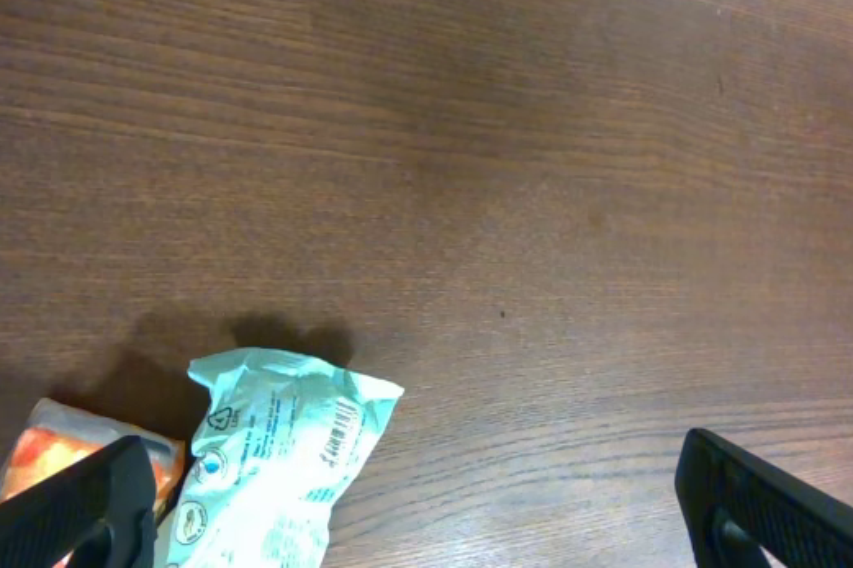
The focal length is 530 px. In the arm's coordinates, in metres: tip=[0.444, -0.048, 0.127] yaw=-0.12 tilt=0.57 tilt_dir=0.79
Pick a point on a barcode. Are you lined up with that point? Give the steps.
Barcode: pixel (346, 414)
Going straight down, the gripper lands at: (304, 357)
Error right in the picture ≈ 0.015 m
Error up in the picture ≈ -0.022 m
Picture right, in the arm's axes = (cos(yaw), sin(yaw)) = (cos(-0.12), sin(-0.12)) = (0.993, -0.120)
Picture up, in the arm's axes = (-sin(yaw), cos(yaw)) = (0.120, 0.993)
Move = error right × picture right + error up × picture up = 0.015 × (0.993, -0.120) + (-0.022) × (0.120, 0.993) = (0.012, -0.024) m
Goal = tip + move = (0.444, -0.048) + (0.012, -0.024) = (0.456, -0.072) m
Distance to move = √(0.012² + (-0.024)²) = 0.027 m
Lined up (within 0.02 m)? 0.027 ≥ 0.02, so no
